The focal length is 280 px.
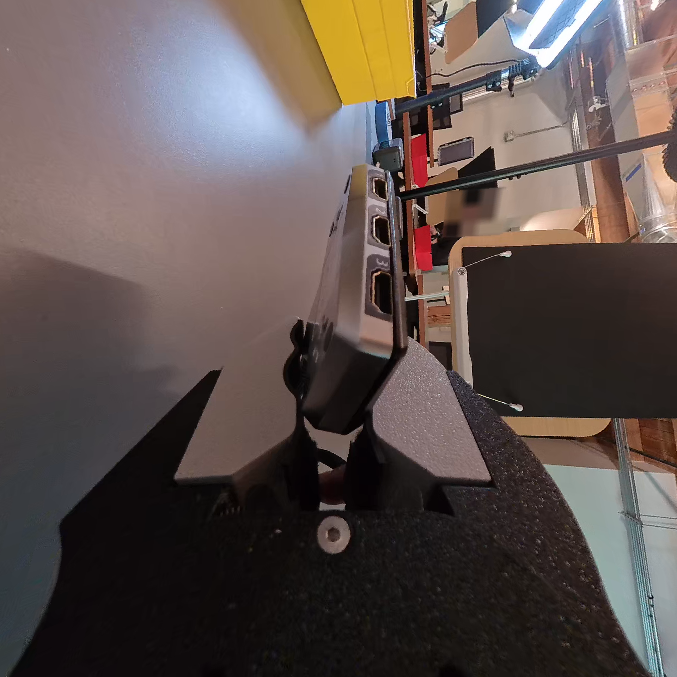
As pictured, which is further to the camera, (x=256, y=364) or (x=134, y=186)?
(x=134, y=186)

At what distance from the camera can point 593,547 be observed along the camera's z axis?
3.568 meters

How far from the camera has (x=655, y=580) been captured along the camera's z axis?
129.20 inches

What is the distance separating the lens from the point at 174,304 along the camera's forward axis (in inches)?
5.35

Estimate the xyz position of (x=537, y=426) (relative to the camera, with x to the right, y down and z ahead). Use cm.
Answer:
(31.6, 13.9, 45.1)

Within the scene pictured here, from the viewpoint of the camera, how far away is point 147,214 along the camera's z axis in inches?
4.89

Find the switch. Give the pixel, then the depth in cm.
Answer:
(360, 293), 6.9 cm

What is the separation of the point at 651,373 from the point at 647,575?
472.1 centimetres

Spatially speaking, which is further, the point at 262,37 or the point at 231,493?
the point at 262,37

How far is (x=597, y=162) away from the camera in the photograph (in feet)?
13.471

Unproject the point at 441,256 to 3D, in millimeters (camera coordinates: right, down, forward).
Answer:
(957, -767, 2645)

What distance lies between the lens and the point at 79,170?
0.331ft

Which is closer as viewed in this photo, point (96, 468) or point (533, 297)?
point (96, 468)

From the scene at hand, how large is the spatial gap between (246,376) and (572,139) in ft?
20.437

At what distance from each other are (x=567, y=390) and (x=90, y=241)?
585 mm

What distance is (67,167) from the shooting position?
9.8cm

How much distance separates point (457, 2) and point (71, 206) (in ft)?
22.336

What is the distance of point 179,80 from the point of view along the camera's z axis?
14.3cm

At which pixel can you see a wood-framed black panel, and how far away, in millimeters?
(571, 329), 462 millimeters
